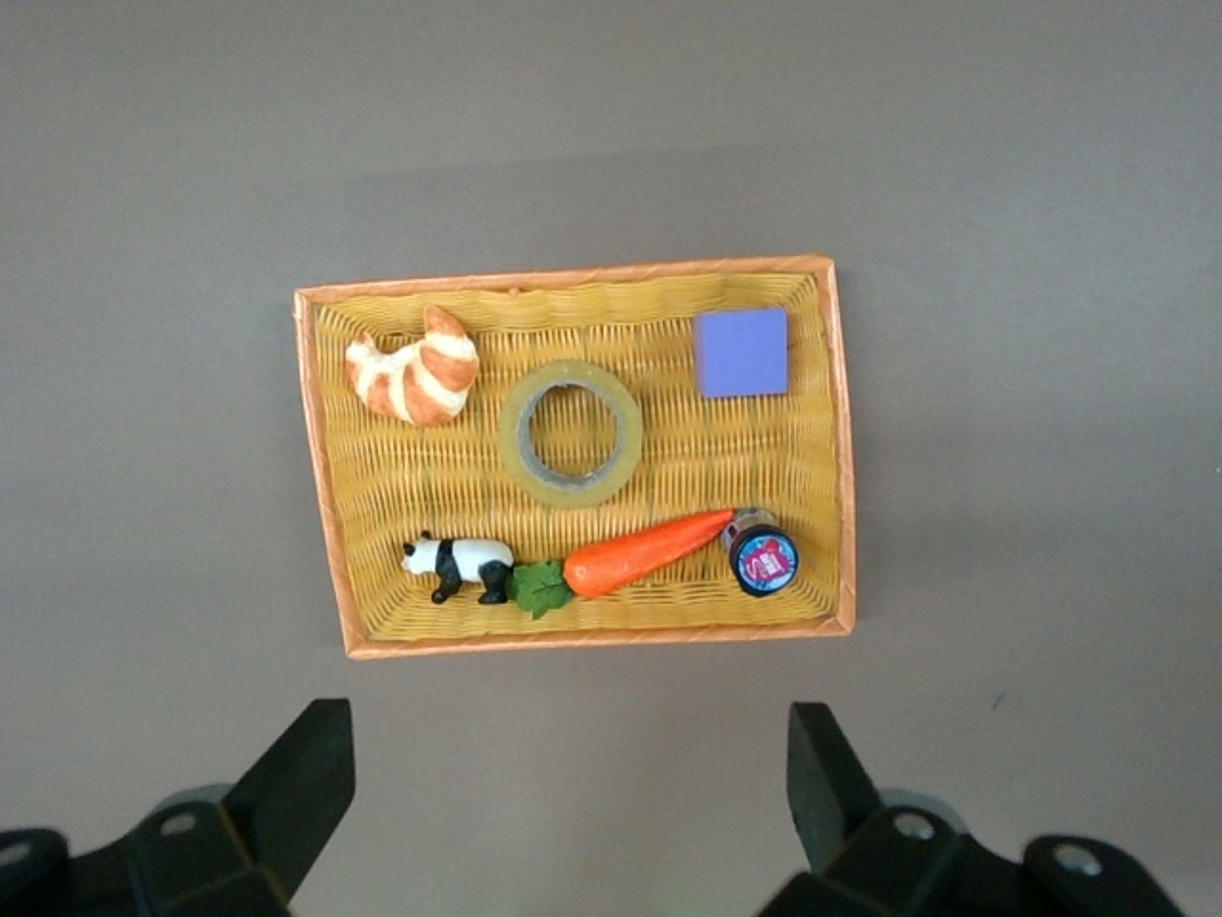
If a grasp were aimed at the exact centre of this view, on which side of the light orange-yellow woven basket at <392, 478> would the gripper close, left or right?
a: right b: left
a
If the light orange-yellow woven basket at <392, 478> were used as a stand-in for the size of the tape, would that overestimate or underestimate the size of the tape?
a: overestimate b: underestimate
a
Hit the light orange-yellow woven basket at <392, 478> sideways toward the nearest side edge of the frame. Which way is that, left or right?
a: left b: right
a
